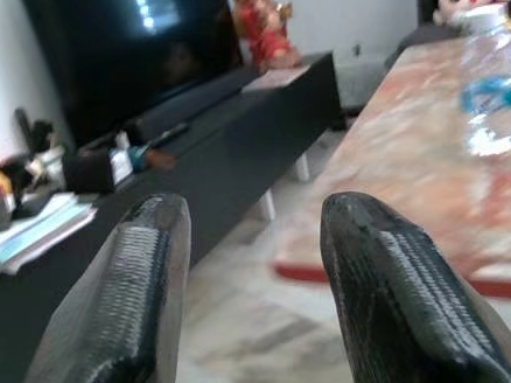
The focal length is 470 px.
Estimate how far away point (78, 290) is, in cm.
6.6
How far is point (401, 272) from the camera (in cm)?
6.5
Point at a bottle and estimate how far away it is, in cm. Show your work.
Position in the image: (491, 58)
Endpoints: (491, 5), (491, 155)
Size in pixels = 155 - 5 = 150 px
Physical size ~ 14.0 cm
Depth = focal length * physical size / size in pixels = 470 * 14.0 / 150 = 43.9 cm
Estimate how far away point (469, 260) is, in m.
0.316
